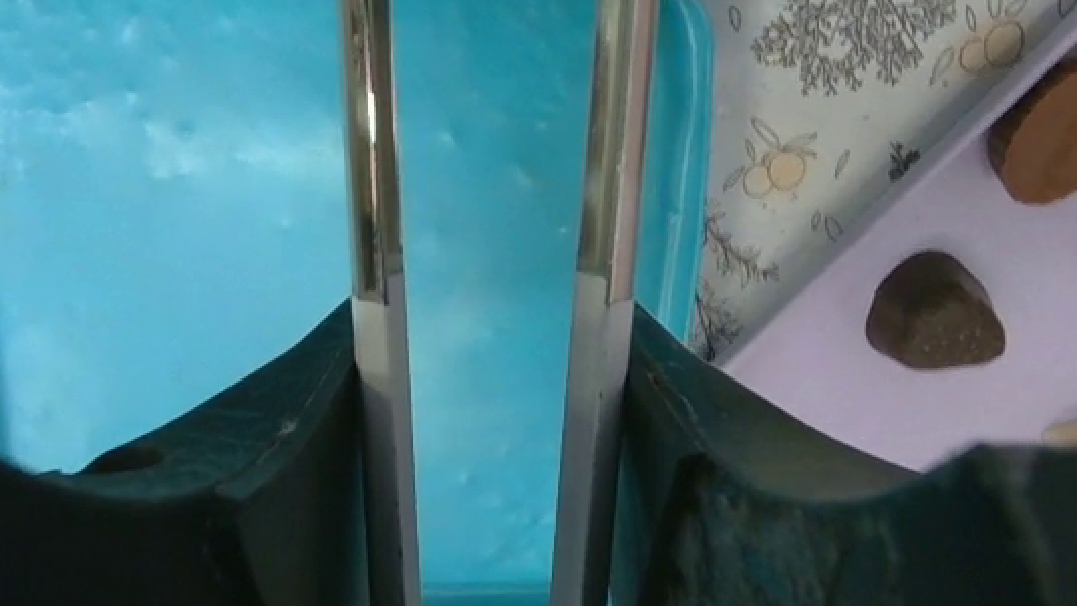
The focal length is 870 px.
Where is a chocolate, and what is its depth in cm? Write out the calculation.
Location: (937, 331)
Endpoints: (935, 252), (935, 369)
Apparent size = 369 - 252 = 117 px
Actual size ≈ 2.9 cm
Distance from the camera = focal length * actual size / apparent size = 870 * 2.9 / 117 = 21.6 cm
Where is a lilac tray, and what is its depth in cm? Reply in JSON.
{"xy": [1055, 256], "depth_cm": 22.4}
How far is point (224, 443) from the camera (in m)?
0.078
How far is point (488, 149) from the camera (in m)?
0.211
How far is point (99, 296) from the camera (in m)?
0.219
